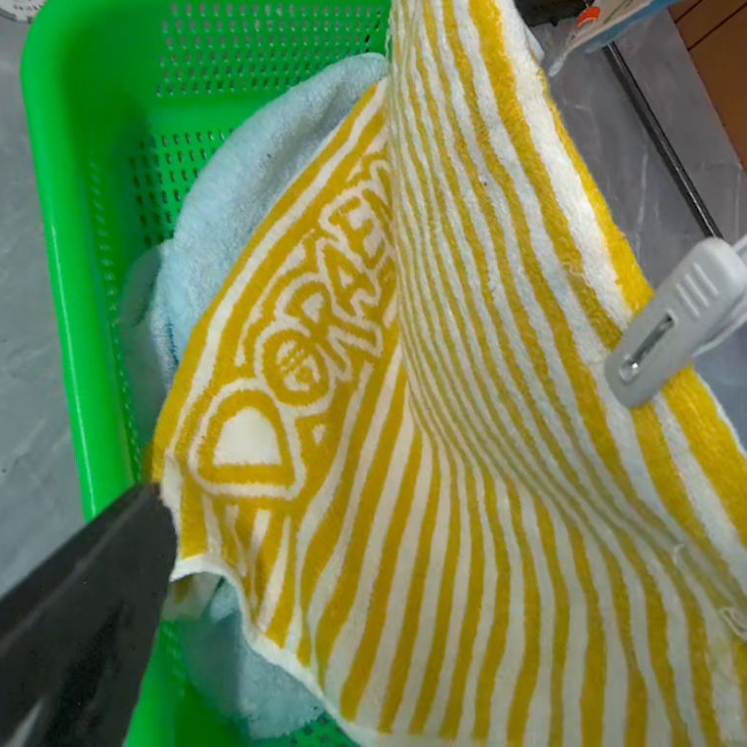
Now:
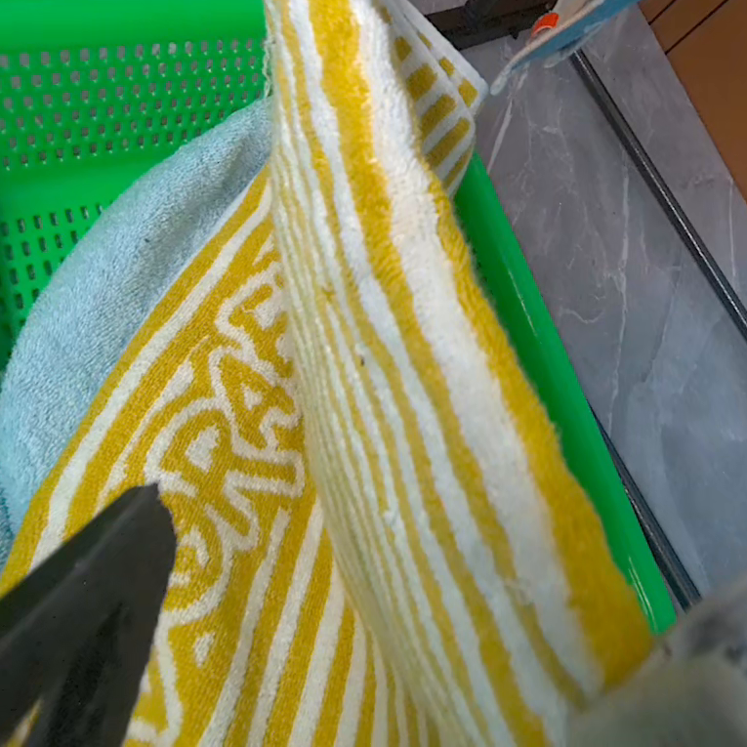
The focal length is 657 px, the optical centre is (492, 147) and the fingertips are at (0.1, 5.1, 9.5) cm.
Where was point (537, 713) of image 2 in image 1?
[587, 363]
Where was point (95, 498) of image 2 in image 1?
[240, 329]
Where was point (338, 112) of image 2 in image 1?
[479, 27]
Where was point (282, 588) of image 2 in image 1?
[369, 413]
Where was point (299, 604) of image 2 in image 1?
[381, 426]
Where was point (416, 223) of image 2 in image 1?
[531, 90]
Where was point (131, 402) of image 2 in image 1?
[262, 267]
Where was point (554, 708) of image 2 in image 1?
[598, 355]
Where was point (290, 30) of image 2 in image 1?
out of view
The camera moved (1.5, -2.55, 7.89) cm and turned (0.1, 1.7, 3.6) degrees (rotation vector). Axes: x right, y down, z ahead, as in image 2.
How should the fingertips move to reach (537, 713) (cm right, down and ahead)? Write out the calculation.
In image 1: (587, 363)
Lens distortion: small
Corrected for the turn = (587, 363) rotated by (-0.1, -1.7, -3.6) degrees = (581, 358)
Shift in y = 358 − 713 = -355 px
Pixels from centre = 358 − 147 = 211 px
Depth = (focal length × move down − pixels from centre × move ahead) / shift = (657 × (-2.55) − 211 × 7.89) / (-355) = (-1675.35 − 1664.79) / (-355) = -3340.14 / (-355) = 9.4 cm
Right of the camera ≈ 0.6 cm
Down from the camera ≈ 7.6 cm
Offset = (right, down, depth) − fingertips = (0.6, 7.6, 9.4) − (0.1, 5.1, 9.5) = (0.5, 2.5, -0.1) cm
Would the fingertips close on that exact spot? no
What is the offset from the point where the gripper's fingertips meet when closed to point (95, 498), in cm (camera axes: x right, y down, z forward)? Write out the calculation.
In image 1: (240, 329)
Lens distortion: small
Corrected for the turn = (240, 329) rotated by (-0.1, -1.7, -3.6) degrees = (229, 349)
Shift in y = 349 − 498 = -149 px
Pixels from centre = 349 − 147 = 202 px
Depth = (focal length × move down − pixels from centre × move ahead) / shift = (657 × (-2.55) − 202 × 7.89) / (-149) = (-1675.35 − 1593.78) / (-149) = -3269.13 / (-149) = 21.9 cm
Right of the camera ≈ -13.3 cm
Down from the camera ≈ 10.9 cm
Offset = (right, down, depth) − fingertips = (-13.3, 10.9, 21.9) − (0.1, 5.1, 9.5) = (-13.4, 5.8, 12.4) cm
Would the fingertips close on that exact spot? no
